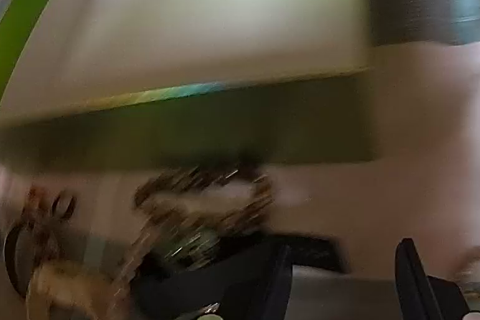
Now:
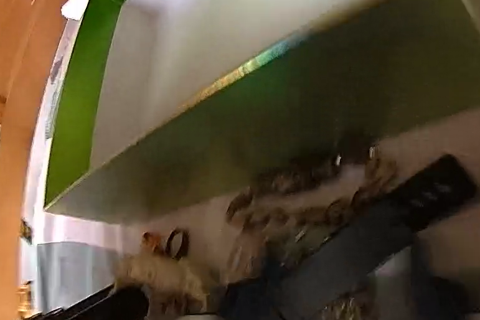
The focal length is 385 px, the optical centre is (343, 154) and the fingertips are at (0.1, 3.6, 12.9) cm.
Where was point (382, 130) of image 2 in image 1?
[272, 156]
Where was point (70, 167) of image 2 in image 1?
out of view
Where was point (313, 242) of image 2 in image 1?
[202, 243]
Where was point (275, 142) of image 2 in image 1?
[179, 144]
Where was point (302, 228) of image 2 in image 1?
[196, 230]
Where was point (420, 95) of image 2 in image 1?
[312, 141]
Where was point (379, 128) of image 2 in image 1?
[269, 154]
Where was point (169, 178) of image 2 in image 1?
[69, 146]
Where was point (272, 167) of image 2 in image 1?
[171, 160]
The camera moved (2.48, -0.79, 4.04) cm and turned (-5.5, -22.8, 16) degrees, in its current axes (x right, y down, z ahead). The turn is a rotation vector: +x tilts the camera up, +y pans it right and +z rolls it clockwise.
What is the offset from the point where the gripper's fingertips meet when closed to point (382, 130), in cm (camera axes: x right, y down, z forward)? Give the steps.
In image 1: (272, 156)
Lens distortion: small
With the camera's turn undone = (272, 156) rotated by (5.5, 22.8, -16) degrees = (423, 117)
Disparity in x = 423 - 382 = 41 px
Pixels from centre = 423 - 343 = 80 px
Depth = (focal length * move right - pixels from centre * move ahead) / disparity = (385 * 2.48 - 80 * 4.04) / 41 = (954.8 - 323.2) / 41 = 631.6 / 41 = 15.4 cm
Right of the camera = (x - centre x) * depth / focal length = (382 - 343) * 15.4 / 385 = 1.6 cm
Down from the camera = (y - centre y) * depth / focal length = (130 - 154) * 15.4 / 385 = -1.0 cm
From the fingertips = (right, down, depth) - fingertips = (1.6, -1.0, 15.4) - (0.1, 3.6, 12.9) = (1.5, -4.6, 2.5) cm
Between the fingers? no
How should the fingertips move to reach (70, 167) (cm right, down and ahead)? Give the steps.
In image 1: out of view, so can't triangulate
Depth by eye: about 22.7 cm
Right of the camera: about -19.9 cm
Down from the camera: about 1.0 cm
From the fingertips = (right, down, depth) - fingertips = (-19.9, 1.0, 22.7) - (0.1, 3.6, 12.9) = (-20.0, -2.6, 9.8) cm
Between the fingers? no
